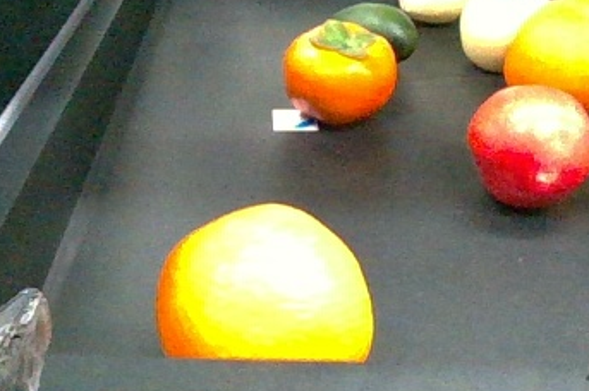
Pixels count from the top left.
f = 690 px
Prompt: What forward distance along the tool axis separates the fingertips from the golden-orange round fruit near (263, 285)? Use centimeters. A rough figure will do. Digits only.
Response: 14

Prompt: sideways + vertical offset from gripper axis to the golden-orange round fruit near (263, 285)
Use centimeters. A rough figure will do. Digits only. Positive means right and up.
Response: [-1, -11]

